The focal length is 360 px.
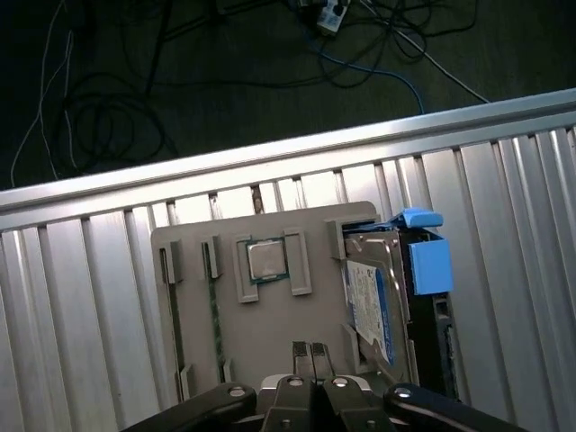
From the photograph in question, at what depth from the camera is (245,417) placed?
0.337ft

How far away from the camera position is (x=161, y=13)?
3.805 ft

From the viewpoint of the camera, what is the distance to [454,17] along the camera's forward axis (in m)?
1.199

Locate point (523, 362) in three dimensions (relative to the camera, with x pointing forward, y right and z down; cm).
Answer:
(33.6, 22.4, 13.5)

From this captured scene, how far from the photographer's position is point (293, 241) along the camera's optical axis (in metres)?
0.315

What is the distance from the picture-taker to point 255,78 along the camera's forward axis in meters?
1.167

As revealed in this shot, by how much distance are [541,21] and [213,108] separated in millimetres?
1158

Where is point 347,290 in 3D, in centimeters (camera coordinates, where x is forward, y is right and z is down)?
(30.4, 5.1, 5.9)

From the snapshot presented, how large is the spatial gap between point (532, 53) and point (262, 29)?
0.924m

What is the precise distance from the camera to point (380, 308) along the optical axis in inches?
8.64

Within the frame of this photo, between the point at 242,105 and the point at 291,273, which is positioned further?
the point at 242,105

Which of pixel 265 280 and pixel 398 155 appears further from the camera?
pixel 398 155

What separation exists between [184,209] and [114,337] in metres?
0.132

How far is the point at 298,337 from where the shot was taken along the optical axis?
12.54 inches

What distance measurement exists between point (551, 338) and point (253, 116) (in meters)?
1.011

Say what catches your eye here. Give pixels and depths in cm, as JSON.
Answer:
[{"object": "memory stick", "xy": [214, 307], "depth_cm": 30.7}, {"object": "ribbed aluminium table", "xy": [504, 180], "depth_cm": 34.4}, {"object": "processor chip", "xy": [265, 259], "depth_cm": 31.2}, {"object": "disk", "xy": [371, 292], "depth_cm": 23.5}, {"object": "grey parts tray", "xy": [271, 315], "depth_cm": 31.9}]

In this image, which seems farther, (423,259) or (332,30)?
(332,30)

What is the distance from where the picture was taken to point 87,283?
321 mm
